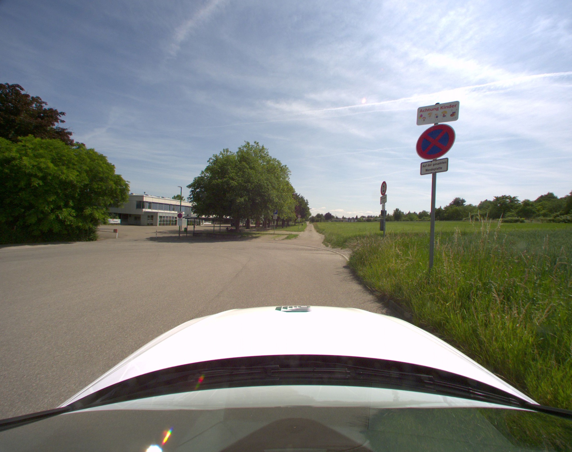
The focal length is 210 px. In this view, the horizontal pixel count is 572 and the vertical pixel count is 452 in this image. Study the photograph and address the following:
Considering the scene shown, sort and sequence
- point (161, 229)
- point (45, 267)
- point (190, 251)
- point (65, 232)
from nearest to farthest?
point (45, 267) < point (190, 251) < point (65, 232) < point (161, 229)

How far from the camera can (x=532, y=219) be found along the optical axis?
2286 inches

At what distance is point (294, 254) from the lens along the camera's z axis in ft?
38.3

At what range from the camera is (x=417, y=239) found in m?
8.43

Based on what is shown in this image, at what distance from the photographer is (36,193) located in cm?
1641

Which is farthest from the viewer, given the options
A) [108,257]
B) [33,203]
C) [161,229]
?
[161,229]

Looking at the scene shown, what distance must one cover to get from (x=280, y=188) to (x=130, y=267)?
3334cm

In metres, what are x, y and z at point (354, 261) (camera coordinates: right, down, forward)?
(2.12, 1.19, 7.07)

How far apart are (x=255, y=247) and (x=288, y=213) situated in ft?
115

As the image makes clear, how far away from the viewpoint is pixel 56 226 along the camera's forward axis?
1847cm

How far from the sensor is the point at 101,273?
739 cm

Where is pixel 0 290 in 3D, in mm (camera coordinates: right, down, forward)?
(-7197, 1627, 5328)

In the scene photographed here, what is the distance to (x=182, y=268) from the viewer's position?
7.99 m

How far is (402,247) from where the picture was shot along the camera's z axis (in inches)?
240

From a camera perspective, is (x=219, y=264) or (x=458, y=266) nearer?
(x=458, y=266)

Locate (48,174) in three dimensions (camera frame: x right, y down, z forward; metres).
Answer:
(-18.63, -3.82, 16.51)

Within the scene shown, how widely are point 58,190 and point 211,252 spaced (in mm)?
15000

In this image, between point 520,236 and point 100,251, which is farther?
point 100,251

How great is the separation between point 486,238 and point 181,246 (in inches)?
724

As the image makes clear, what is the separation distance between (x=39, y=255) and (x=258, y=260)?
14.2m

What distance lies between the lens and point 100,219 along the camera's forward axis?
2128cm

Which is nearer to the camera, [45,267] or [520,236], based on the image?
[520,236]

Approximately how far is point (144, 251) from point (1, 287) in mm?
8717
